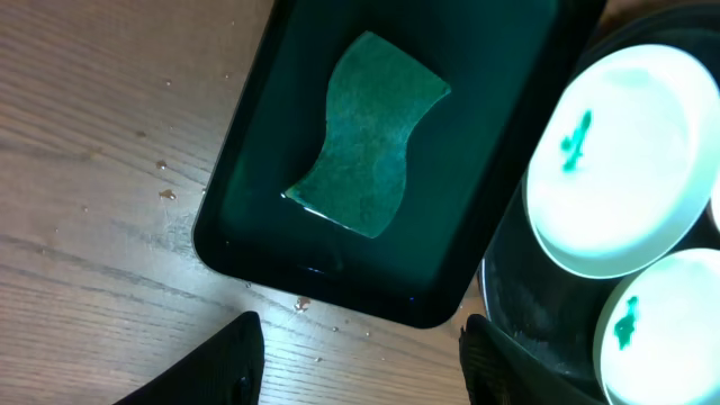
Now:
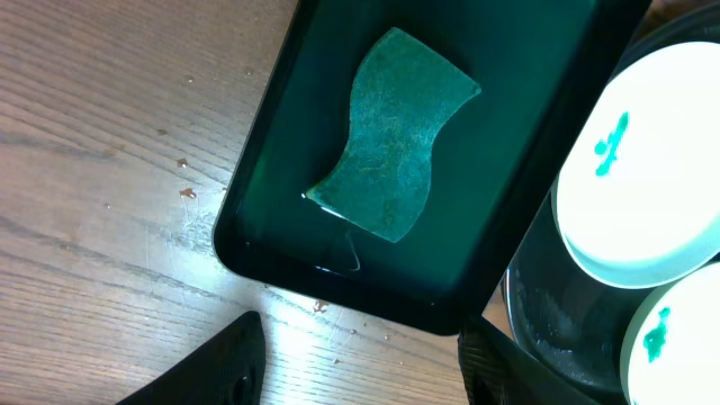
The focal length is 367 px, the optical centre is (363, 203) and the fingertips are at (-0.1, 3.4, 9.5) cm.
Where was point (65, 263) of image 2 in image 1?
[42, 268]
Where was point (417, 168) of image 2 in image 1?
[393, 165]
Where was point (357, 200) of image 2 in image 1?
[335, 198]
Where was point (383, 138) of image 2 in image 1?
[359, 137]
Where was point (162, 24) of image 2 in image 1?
[139, 28]
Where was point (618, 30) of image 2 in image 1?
[577, 33]
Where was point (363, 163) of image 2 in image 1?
[340, 162]
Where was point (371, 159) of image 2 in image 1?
[348, 157]
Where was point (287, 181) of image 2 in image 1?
[266, 181]
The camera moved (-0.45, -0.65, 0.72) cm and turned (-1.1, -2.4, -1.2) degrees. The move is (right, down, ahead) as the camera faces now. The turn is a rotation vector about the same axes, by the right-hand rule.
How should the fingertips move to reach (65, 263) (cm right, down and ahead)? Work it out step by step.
Same point in image 1: (42, 268)
Lens distortion: small
Without the rotation = (42, 268) rotated by (1.1, 2.4, 1.2) degrees = (68, 252)
Parallax in y = 252 - 263 = -11 px
Pixels from centre = 252 - 203 = 49 px
Depth = (focal length * move down - pixels from centre * move ahead) / parallax = (367 * (-0.65) - 49 * 0.72) / (-11) = (-238.55 - 35.28) / (-11) = -273.83 / (-11) = 24.9 cm
Right of the camera: about -20.5 cm
Down from the camera: about 4.2 cm
From the fingertips = (right, down, depth) - fingertips = (-20.5, 4.2, 24.9) - (-0.1, 3.4, 9.5) = (-20.4, 0.8, 15.4) cm
Would the fingertips close on that exact spot? no
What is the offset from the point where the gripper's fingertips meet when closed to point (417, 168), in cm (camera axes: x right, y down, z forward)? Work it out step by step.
Same point in image 1: (393, 165)
Lens distortion: small, but the shift is too small to rely on once the turn is undone
Depth by eye: about 23.6 cm
Right of the camera = (x - centre x) * depth / focal length = (417 - 363) * 23.6 / 367 = 3.5 cm
Down from the camera = (y - centre y) * depth / focal length = (168 - 203) * 23.6 / 367 = -2.3 cm
From the fingertips = (right, down, depth) - fingertips = (3.5, -2.3, 23.6) - (-0.1, 3.4, 9.5) = (3.6, -5.7, 14.1) cm
Would the fingertips close on that exact spot? no
